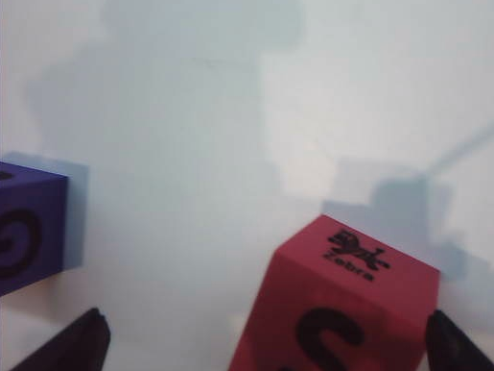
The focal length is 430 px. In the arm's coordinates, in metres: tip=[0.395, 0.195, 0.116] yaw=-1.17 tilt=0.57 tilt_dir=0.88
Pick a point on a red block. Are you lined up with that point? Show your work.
Red block: at (344, 304)
Going straight down, the gripper lands at: (310, 279)
Gap right in the image ≈ 0.011 m
Gap up in the image ≈ -0.006 m
Image right, in the arm's axes = (cos(yaw), sin(yaw)) = (cos(-1.17), sin(-1.17)) = (0.390, -0.921)
Image up, in the arm's axes = (-sin(yaw), cos(yaw)) = (0.921, 0.390)
Move = gap right · image right + gap up · image up = 0.011 · (0.390, -0.921) + (-0.006) · (0.921, 0.390) = (-0.001, -0.012) m
Goal = tip + move = (0.395, 0.195) + (-0.001, -0.012) = (0.394, 0.183) m
Distance to move = √((-0.001)² + (-0.012)²) = 0.012 m
Lined up (within 0.02 m)? 0.012 < 0.02, so yes
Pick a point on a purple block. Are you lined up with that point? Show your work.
Purple block: at (31, 195)
Going straight down, the gripper lands at: (310, 279)
Gap right in the image ≈ -0.141 m
Gap up in the image ≈ 0.012 m
Image right, in the arm's axes = (cos(yaw), sin(yaw)) = (cos(-1.17), sin(-1.17)) = (0.390, -0.921)
Image up, in the arm's axes = (-sin(yaw), cos(yaw)) = (0.921, 0.390)
Move = gap right · image right + gap up · image up = -0.141 · (0.390, -0.921) + 0.012 · (0.921, 0.390) = (-0.044, 0.135) m
Goal = tip + move = (0.395, 0.195) + (-0.044, 0.135) = (0.351, 0.330) m
Distance to move = √((-0.044)² + 0.135²) = 0.142 m
Lined up (within 0.02 m)? 0.142 ≥ 0.02, so no
